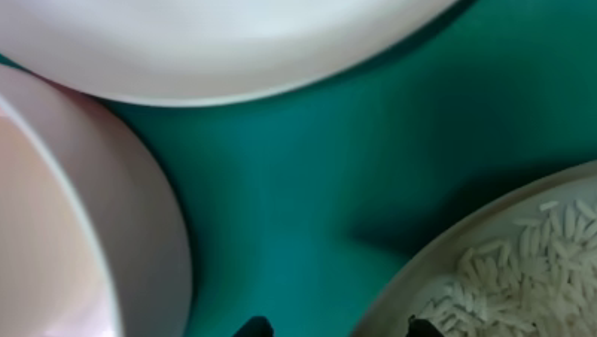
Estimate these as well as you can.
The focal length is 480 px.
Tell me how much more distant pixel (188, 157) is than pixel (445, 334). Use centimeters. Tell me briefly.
Estimated 2.7 cm.

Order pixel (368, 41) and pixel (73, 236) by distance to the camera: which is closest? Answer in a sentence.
That's pixel (368, 41).

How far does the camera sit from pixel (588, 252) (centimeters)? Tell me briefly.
9.8 cm from the camera.

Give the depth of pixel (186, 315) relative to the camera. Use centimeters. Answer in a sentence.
I'd estimate 13.1 cm.

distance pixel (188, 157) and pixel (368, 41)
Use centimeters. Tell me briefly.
6.2 cm or so.

